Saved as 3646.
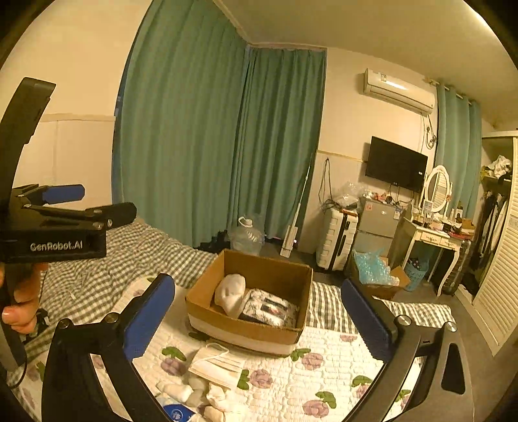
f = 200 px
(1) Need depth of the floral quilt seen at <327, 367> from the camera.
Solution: 12.1 in
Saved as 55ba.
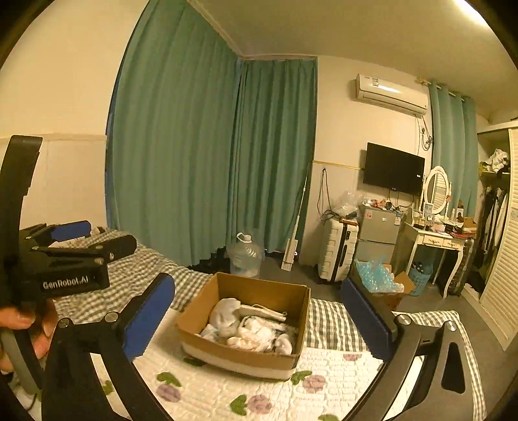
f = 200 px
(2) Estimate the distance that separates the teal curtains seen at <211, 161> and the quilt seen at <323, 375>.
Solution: 72.9 in
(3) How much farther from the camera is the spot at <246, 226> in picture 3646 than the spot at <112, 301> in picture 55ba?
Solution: 51.1 in
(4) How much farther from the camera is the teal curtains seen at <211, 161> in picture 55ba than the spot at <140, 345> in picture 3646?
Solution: 69.6 in
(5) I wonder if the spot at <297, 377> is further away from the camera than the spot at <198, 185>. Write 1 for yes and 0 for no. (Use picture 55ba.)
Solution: 0
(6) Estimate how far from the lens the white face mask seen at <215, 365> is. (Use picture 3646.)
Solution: 10.6 in
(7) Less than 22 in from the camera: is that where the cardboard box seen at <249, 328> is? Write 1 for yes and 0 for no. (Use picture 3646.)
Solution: 1
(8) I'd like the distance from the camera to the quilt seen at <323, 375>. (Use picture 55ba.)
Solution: 11.5 in
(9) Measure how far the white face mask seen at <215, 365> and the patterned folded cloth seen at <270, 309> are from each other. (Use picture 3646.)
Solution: 6.1 in
